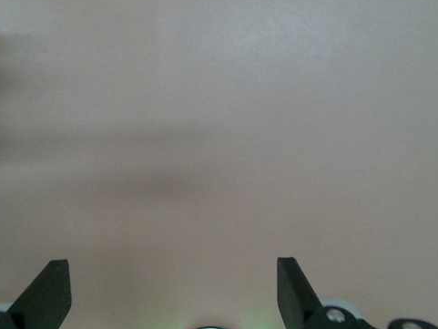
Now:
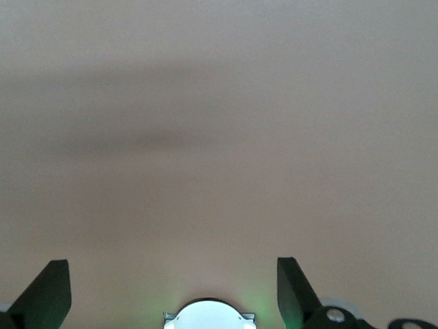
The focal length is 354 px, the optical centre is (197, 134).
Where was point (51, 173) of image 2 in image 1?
[74, 197]
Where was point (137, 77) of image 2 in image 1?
[159, 114]
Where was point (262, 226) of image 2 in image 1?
[264, 255]
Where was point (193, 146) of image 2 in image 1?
[204, 176]
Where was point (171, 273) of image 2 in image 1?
[177, 300]
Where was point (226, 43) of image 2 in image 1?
[236, 88]
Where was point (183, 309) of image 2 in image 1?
out of view
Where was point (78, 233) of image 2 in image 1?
[93, 256]
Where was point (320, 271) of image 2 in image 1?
hidden
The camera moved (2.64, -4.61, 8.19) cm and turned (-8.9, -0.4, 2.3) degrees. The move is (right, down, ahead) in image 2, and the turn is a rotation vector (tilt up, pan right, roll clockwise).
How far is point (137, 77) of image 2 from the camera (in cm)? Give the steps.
Same point in image 1: (159, 114)
Lens distortion: small
Without the rotation = (159, 114) rotated by (8.9, 0.4, -2.3) degrees = (159, 59)
Shift in x = 159 - 137 = 22 px
Pixels from centre = 159 - 197 = -38 px
Depth = (focal length · move right - pixels from centre · move ahead) / shift = (354 · 2.64 - (-38) · 8.19) / 22 = (934.56 - (-311.22)) / 22 = 1245.78 / 22 = 56.6 cm
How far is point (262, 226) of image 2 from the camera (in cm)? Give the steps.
Same point in image 1: (264, 255)
Lens distortion: small
Without the rotation = (264, 255) rotated by (8.9, 0.4, -2.3) degrees = (267, 194)
Shift in y = 194 - 226 = -32 px
Pixels from centre = 194 - 134 = 60 px
Depth = (focal length · move down - pixels from centre · move ahead) / shift = (354 · (-4.61) - 60 · 8.19) / (-32) = (-1631.94 - 491.4) / (-32) = -2123.34 / (-32) = 66.4 cm
